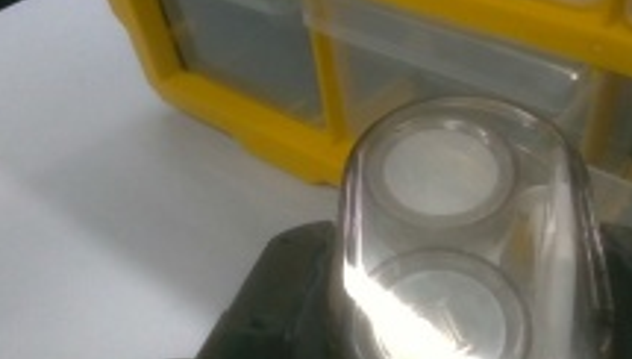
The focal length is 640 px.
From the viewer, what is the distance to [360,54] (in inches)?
10.51

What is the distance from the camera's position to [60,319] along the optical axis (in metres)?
0.286

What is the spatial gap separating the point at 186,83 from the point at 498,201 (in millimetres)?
304

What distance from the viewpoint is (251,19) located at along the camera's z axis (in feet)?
0.999

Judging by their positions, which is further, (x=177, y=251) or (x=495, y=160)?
(x=177, y=251)

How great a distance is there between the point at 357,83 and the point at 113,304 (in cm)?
14.2

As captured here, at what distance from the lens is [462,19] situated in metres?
0.207

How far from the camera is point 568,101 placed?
190 mm

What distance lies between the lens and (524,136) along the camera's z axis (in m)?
0.086

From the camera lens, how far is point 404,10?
0.738ft

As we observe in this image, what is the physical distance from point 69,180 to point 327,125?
0.485ft

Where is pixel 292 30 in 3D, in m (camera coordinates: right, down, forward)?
(-0.009, -0.064, 0.286)

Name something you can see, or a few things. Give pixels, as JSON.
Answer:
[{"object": "small clear plastic container", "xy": [468, 272]}]

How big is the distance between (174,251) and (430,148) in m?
0.234

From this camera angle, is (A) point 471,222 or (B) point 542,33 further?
(B) point 542,33

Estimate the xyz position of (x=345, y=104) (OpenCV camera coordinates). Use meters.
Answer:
(0.014, -0.033, 0.291)

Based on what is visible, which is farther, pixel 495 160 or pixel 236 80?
pixel 236 80

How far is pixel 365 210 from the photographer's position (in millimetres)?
86
